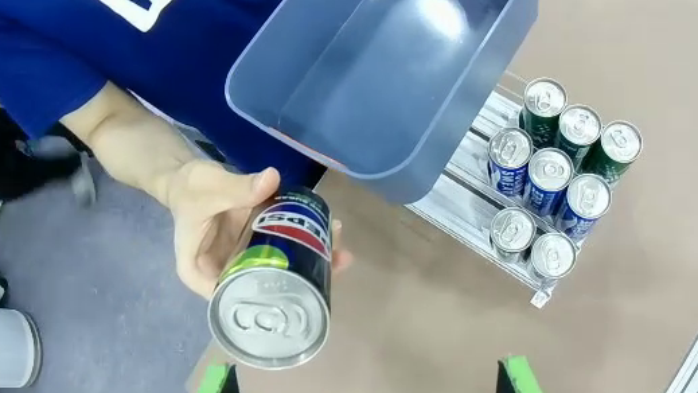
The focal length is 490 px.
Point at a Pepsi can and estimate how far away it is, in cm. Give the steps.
Location: (509, 144)
Opposite edges: (488, 162), (527, 162)
Size in the image = 527 - 488 = 39 px
Physical size: about 4.5 cm
Distance = focal length * physical size / size in the image = 490 * 4.5 / 39 = 56.5 cm
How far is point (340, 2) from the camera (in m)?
0.488
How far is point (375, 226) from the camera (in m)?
0.706
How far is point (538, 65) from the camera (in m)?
0.689
